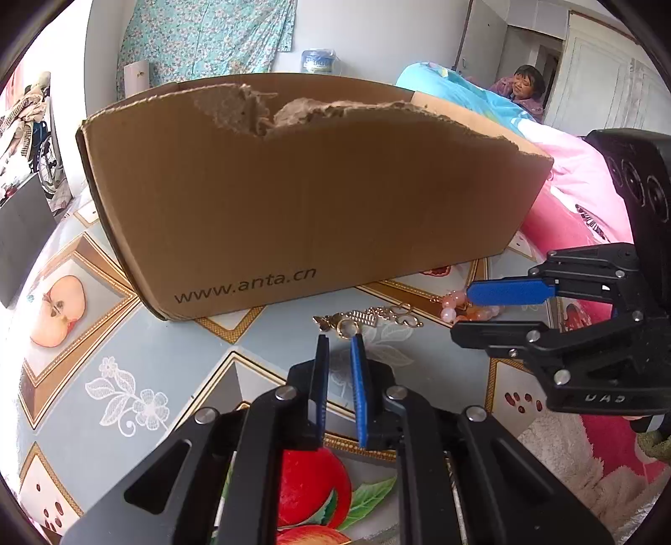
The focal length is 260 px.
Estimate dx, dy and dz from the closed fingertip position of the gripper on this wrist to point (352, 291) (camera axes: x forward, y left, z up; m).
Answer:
(0.025, -0.010, 0.029)

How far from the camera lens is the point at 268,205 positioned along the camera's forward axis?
93mm

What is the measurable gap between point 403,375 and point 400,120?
11.6 cm

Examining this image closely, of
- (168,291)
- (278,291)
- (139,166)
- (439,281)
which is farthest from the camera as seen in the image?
(439,281)

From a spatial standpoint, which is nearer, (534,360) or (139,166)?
(139,166)

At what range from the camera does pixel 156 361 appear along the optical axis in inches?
4.10

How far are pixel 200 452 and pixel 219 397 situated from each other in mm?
54

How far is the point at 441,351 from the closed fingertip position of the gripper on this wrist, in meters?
0.061

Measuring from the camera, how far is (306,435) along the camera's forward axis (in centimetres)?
6.6

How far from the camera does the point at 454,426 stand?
63 millimetres

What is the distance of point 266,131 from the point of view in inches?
2.75

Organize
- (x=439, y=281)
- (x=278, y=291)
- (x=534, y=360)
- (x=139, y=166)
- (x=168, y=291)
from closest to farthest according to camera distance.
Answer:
1. (x=139, y=166)
2. (x=534, y=360)
3. (x=168, y=291)
4. (x=278, y=291)
5. (x=439, y=281)

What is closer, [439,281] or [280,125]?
[280,125]

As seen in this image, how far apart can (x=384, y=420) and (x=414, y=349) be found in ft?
0.240

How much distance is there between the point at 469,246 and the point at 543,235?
218 millimetres

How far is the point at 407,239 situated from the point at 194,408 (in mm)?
140

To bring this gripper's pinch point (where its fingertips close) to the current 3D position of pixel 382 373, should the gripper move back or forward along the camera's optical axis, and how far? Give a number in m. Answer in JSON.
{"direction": "back", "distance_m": 0.043}

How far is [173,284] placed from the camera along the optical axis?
101 millimetres

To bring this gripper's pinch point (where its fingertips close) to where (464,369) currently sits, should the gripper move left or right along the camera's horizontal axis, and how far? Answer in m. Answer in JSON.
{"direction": "right", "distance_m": 0.073}

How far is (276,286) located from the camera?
0.130 m

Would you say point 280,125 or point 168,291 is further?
point 168,291

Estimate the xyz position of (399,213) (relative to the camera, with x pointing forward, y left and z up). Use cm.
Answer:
(12.2, -3.1, 3.4)

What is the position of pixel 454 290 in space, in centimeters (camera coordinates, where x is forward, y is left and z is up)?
(17.0, -8.4, -0.5)

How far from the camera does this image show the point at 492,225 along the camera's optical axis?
6.58 inches

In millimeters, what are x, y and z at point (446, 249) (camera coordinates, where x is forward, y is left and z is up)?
(165, -76, 23)

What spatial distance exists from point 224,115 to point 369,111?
0.048 meters

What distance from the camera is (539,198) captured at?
291 millimetres
